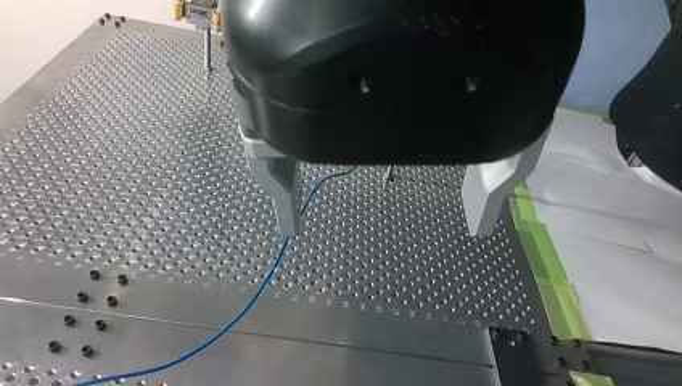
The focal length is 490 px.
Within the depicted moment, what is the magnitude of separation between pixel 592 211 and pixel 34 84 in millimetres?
930

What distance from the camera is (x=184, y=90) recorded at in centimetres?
84.8

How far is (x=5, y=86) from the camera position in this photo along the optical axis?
1.274 m

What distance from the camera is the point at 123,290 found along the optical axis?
52.5 centimetres

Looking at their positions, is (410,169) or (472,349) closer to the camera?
(472,349)

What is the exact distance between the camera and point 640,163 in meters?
1.011

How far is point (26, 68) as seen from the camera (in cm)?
125.2

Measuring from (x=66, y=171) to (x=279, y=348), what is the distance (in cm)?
38.2

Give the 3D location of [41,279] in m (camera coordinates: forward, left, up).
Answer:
(0.517, 0.322, -0.075)

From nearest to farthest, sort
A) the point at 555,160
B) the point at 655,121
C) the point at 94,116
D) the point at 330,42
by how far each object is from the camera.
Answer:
1. the point at 330,42
2. the point at 94,116
3. the point at 555,160
4. the point at 655,121

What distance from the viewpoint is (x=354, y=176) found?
0.758 meters

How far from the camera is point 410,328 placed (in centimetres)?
55.9

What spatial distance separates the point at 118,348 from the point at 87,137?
365 millimetres

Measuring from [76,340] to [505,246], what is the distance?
1.774ft

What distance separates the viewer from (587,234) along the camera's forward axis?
2.503 feet

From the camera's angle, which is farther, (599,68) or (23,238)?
(599,68)

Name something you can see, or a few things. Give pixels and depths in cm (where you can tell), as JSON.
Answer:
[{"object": "blue cable", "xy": [269, 274]}, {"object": "table", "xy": [121, 161], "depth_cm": 68.1}]

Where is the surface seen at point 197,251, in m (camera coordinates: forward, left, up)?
(0.584, 0.178, -0.052)
